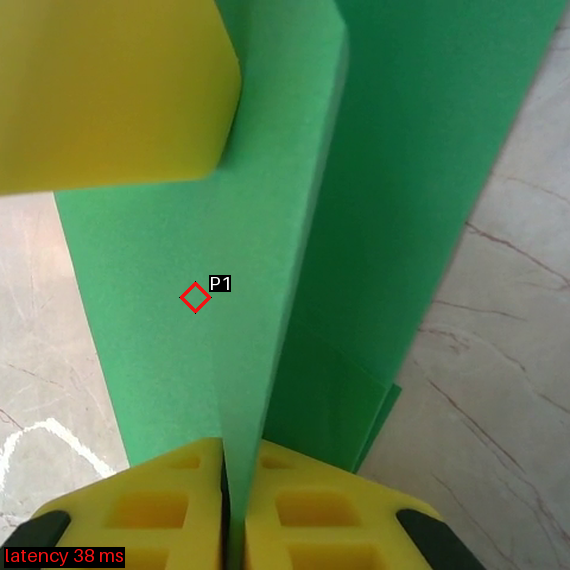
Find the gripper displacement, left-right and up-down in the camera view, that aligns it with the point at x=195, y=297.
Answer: 0.8 centimetres to the left, 2.8 centimetres up
